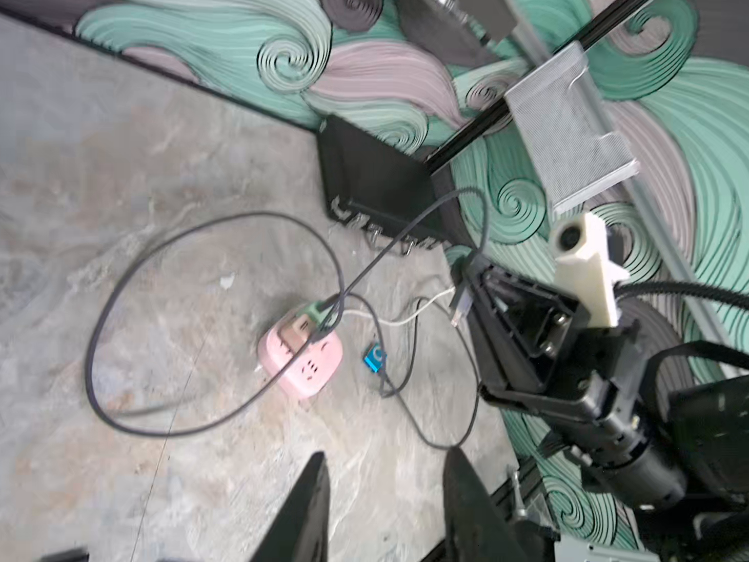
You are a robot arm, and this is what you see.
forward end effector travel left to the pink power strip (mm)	272
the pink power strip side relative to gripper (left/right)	left
